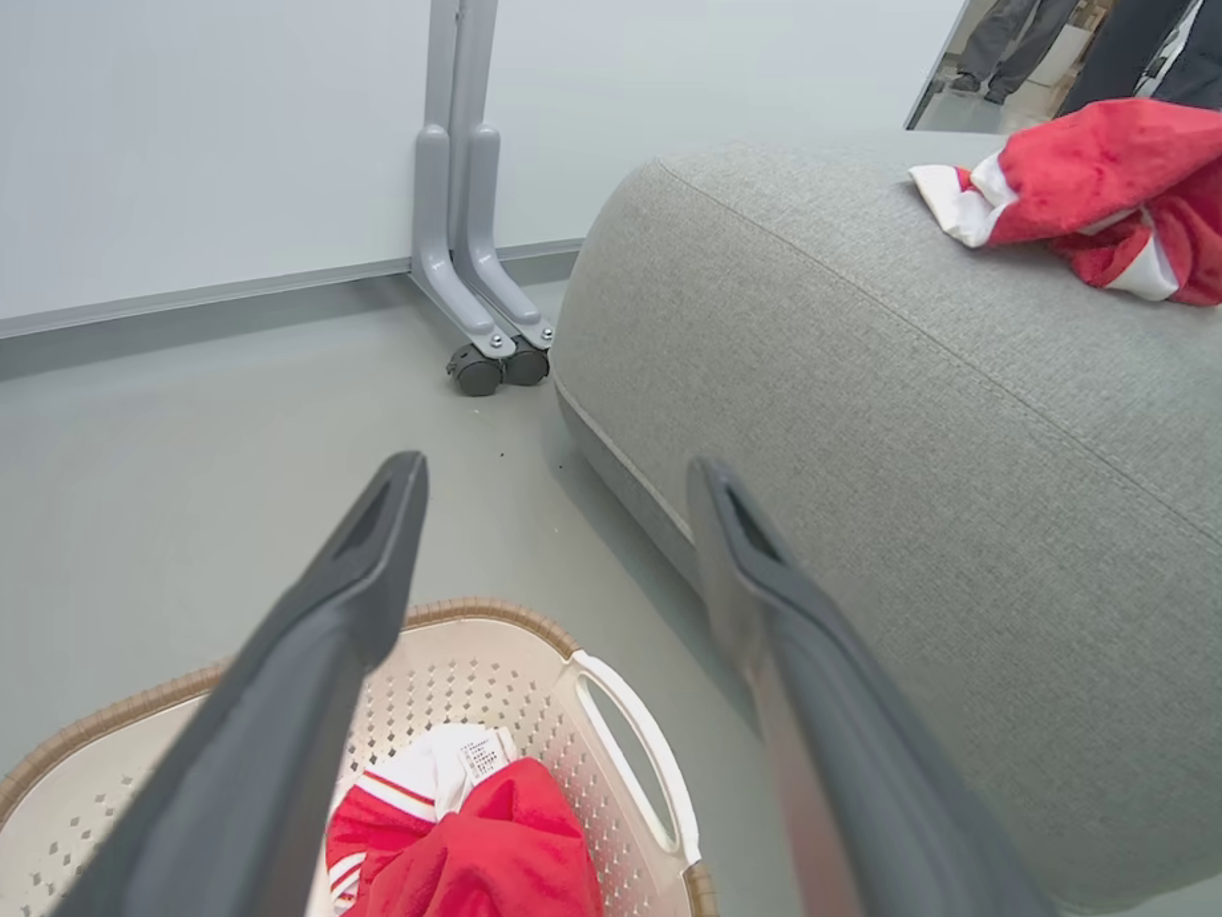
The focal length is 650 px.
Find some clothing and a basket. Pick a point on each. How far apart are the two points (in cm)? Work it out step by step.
Clothing: pixel (1172, 193), depth: about 34.7 cm
Basket: pixel (488, 669), depth: about 39.1 cm
Difference in the image plane: about 47.6 cm
Depth difference = 39.1 - 34.7 = 4.4 cm
Total distance = sqrt(difference in the image plane^2 + depth difference^2) = sqrt(47.6^2 + 4.4^2) = 47.8 cm
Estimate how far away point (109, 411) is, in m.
0.640
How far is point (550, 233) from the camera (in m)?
0.913
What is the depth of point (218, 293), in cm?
69.8
